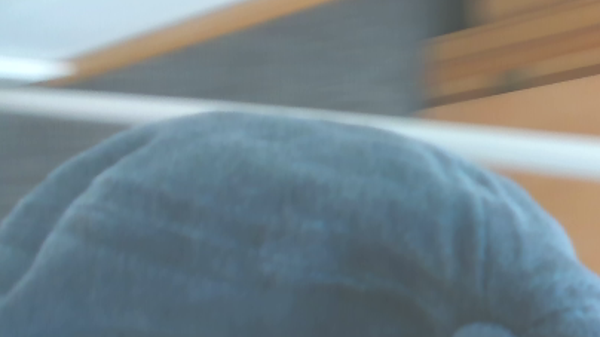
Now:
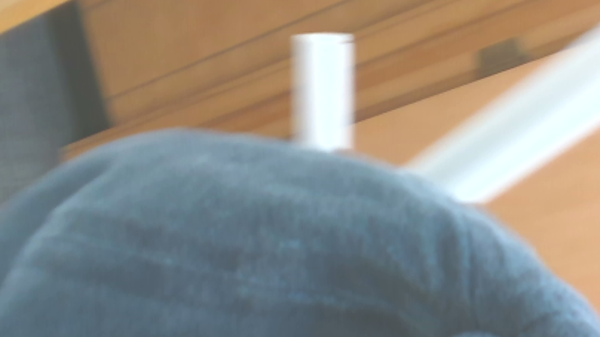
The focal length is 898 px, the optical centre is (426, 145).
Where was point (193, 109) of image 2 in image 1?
[554, 18]
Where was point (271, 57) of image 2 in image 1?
out of view
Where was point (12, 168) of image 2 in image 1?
[388, 53]
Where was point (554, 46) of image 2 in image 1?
out of view
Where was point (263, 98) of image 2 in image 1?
out of view
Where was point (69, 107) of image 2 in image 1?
[433, 4]
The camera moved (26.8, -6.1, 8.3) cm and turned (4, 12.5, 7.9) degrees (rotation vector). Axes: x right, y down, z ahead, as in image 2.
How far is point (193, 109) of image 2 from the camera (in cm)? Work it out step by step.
Match in image 1: (554, 18)
Lens distortion: small
Without the rotation = (554, 18) rotated by (-4, -12.5, -7.9) degrees = (343, 79)
Parallax in x = 343 - 193 = 150 px
Pixels from centre = 343 - 426 = -83 px
Depth = (focal length × move right - pixels from centre × move ahead) / parallax = (898 × 26.8 - (-83) × 8.3) / 150 = (24066.4 - (-688.9)) / 150 = 24755.3 / 150 = 165.0 cm
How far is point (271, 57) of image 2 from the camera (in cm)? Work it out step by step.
Match in image 1: out of view, so can't triangulate
Estimated depth ≈ 158.0 cm
